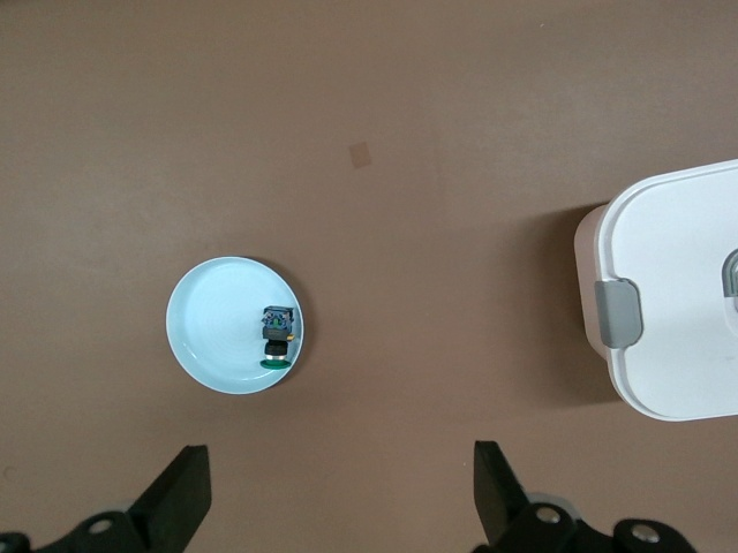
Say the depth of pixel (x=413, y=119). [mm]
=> 555mm
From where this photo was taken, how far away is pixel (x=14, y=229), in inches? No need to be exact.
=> 24in
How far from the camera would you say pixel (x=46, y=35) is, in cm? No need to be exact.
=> 57cm
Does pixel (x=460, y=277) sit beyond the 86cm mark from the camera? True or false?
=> False
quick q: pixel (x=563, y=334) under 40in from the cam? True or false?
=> True
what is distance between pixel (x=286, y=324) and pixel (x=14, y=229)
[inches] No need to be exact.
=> 16in
